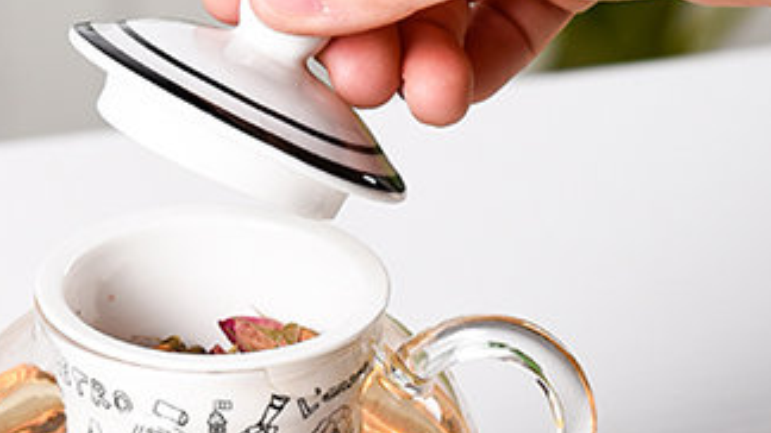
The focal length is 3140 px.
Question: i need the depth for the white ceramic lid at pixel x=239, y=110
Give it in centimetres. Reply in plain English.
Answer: Along the camera's viewing axis, the white ceramic lid at pixel x=239, y=110 is 65.6 centimetres out.

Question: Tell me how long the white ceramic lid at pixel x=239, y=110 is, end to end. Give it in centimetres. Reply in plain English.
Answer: The actual length of the white ceramic lid at pixel x=239, y=110 is close to 7.7 centimetres.

